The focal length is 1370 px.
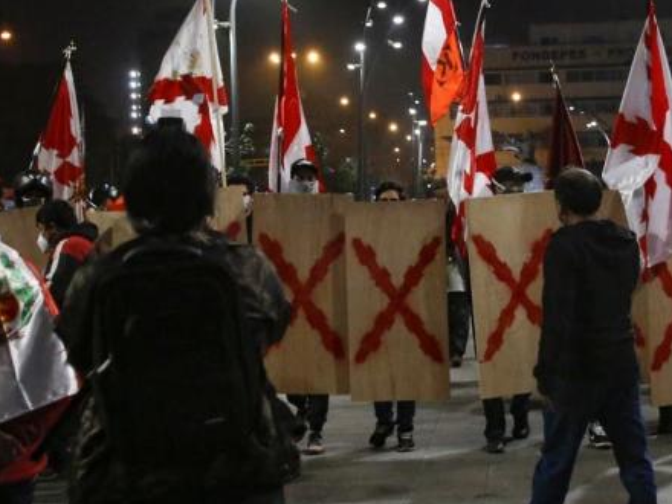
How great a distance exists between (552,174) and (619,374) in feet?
13.8

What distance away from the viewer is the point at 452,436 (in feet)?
35.2

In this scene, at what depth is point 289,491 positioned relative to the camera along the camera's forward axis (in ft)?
28.8

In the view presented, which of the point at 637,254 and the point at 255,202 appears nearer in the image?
the point at 637,254

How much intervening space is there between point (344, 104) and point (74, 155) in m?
66.3

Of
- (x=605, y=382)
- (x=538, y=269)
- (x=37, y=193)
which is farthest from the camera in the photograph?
(x=37, y=193)

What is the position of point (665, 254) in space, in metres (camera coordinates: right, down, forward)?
(2.24, 0.02, 9.24)

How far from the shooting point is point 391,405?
34.0ft

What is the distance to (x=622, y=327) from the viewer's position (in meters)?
6.39

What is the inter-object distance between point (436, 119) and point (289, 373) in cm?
358

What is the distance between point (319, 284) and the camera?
9.54 m

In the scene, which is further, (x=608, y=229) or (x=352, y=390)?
(x=352, y=390)

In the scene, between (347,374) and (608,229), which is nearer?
(608,229)

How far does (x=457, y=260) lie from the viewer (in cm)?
1250

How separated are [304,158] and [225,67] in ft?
177

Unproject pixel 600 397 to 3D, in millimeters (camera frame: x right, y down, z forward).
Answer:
(1236, 680, 6330)

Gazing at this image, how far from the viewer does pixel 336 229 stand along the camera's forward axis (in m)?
9.52

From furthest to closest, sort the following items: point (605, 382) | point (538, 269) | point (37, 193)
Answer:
point (37, 193) > point (538, 269) > point (605, 382)

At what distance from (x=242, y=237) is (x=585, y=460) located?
9.26ft

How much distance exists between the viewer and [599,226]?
253 inches

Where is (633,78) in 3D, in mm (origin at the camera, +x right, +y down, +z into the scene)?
(2025, -1181, 9301)

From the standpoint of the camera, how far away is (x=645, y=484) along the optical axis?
638 centimetres

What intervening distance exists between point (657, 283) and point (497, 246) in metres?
1.47
